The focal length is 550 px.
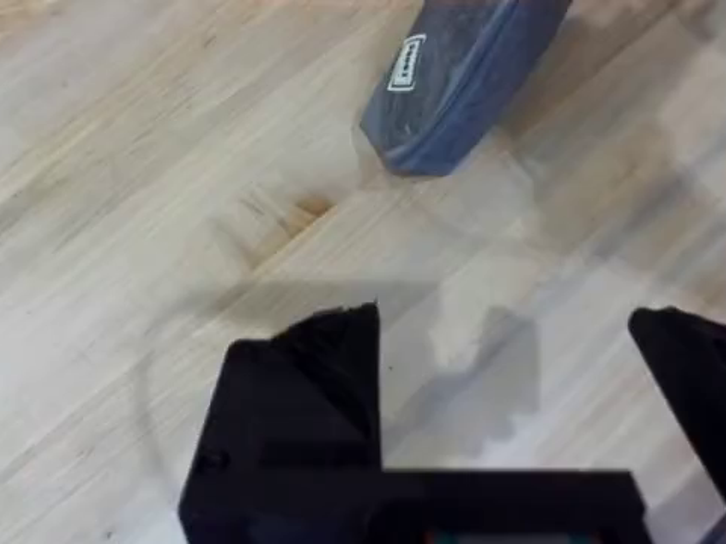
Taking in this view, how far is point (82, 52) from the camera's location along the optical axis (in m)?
0.384

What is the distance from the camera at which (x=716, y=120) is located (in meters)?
0.426

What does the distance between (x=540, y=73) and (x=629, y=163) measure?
0.097 m

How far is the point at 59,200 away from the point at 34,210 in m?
0.017

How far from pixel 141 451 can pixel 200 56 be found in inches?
10.66

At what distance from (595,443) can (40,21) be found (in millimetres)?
486

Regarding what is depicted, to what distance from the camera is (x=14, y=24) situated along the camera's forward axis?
14.99 inches

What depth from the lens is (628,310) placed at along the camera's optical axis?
404 millimetres

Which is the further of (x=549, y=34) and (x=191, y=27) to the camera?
(x=191, y=27)

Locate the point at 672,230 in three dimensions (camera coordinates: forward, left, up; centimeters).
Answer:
(41.4, -23.7, 3.2)

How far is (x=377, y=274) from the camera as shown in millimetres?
389

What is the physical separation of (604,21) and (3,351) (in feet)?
1.606

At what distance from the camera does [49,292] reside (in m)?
0.367

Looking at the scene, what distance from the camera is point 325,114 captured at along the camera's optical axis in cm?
39.6

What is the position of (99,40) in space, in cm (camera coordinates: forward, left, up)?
(38.5, 18.1, 15.9)

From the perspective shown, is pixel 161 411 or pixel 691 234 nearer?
pixel 161 411

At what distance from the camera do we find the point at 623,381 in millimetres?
399

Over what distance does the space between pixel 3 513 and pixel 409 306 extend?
0.290m

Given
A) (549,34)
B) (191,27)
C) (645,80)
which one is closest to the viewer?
(549,34)

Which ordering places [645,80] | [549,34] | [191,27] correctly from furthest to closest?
[645,80], [191,27], [549,34]

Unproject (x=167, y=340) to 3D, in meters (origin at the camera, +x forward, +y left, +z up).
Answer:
(0.371, 0.130, -0.046)

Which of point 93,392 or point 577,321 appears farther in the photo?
point 577,321

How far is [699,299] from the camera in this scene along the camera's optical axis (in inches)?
16.14
